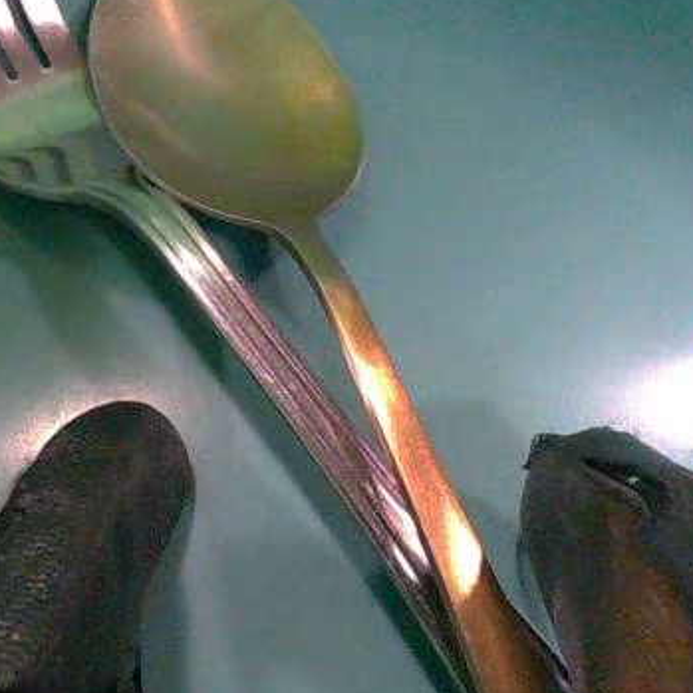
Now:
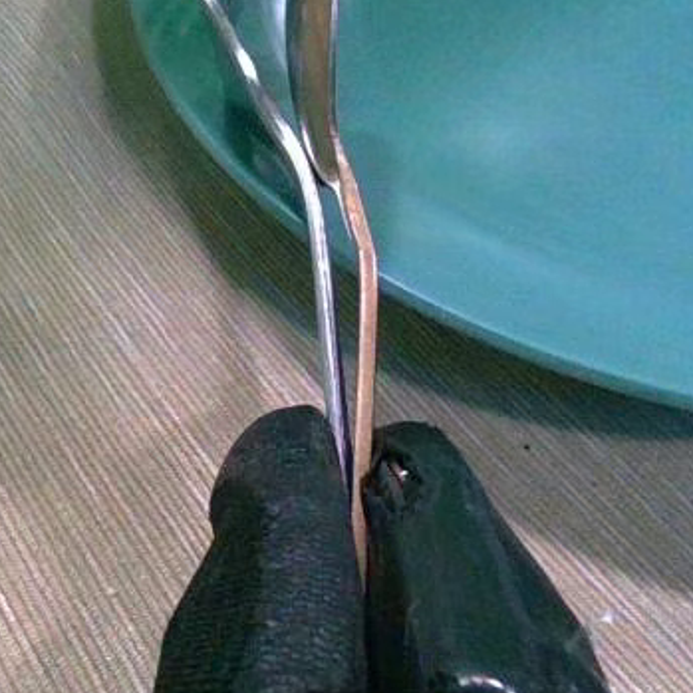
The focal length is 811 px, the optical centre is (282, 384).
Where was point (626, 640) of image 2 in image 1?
out of view
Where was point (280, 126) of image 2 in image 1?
moved
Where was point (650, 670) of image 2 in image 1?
out of view
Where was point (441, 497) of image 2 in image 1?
on the gripper
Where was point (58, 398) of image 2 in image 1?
out of view
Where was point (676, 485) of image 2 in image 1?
out of view
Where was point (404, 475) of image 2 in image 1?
on the gripper
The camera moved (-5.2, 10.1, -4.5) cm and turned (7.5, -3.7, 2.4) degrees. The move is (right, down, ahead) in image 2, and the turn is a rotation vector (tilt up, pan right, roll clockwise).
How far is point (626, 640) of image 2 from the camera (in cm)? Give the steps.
Match in image 1: out of view, so can't triangulate
Depth ~ 11.2 cm
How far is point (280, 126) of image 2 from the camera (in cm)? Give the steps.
Match in image 1: it moved, so can't triangulate
Depth ~ 11.8 cm
